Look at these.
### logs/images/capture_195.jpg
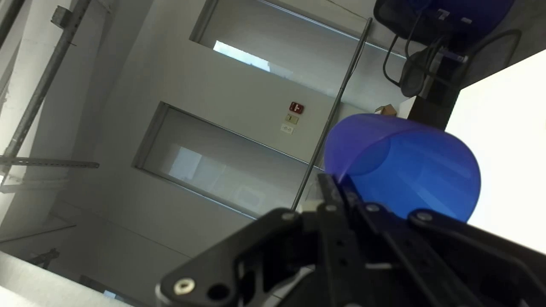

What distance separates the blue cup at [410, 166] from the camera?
0.20 meters
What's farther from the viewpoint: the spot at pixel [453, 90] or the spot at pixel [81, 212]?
The spot at pixel [81, 212]
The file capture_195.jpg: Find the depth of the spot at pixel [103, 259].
2.89 meters
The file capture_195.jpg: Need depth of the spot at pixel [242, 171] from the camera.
2.89 meters
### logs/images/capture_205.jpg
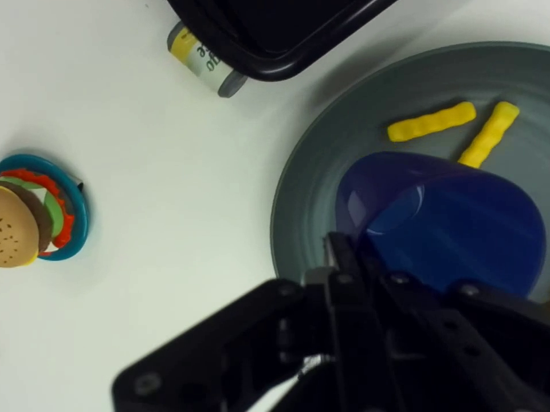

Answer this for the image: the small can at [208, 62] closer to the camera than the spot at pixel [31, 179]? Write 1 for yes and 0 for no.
1
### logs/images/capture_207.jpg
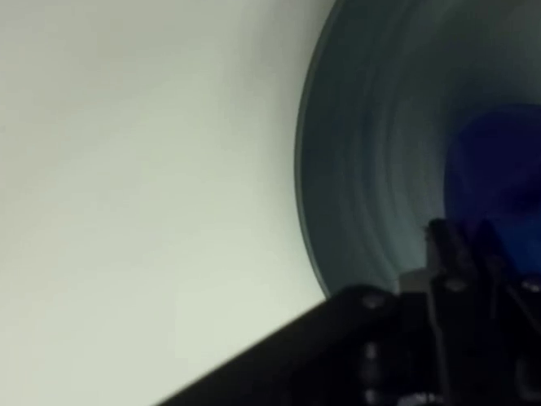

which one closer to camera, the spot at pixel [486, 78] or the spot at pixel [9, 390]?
The spot at pixel [486, 78]
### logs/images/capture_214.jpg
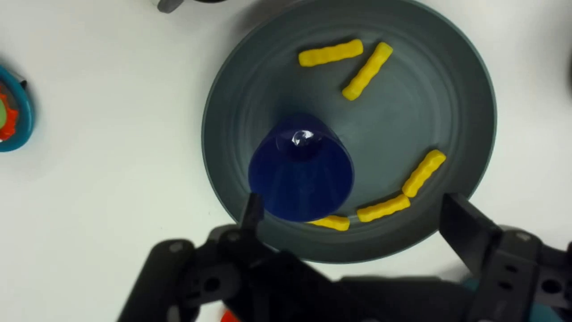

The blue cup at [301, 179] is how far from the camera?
0.28 meters
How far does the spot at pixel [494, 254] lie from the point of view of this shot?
0.10 meters
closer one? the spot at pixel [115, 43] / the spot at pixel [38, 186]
The spot at pixel [115, 43]
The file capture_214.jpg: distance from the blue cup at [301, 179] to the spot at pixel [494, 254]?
0.19 meters
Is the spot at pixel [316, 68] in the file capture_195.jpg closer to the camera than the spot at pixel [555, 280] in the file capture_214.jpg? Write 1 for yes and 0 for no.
0
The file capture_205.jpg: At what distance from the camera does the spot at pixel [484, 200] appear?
0.18 meters
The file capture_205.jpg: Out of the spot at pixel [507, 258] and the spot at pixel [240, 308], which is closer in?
The spot at pixel [240, 308]
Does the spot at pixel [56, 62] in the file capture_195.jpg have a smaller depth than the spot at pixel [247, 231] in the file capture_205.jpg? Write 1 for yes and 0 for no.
0
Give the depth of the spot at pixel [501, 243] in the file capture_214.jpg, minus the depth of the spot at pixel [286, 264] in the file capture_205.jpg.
-0.19 meters
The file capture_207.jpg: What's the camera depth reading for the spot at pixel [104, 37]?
0.24 meters
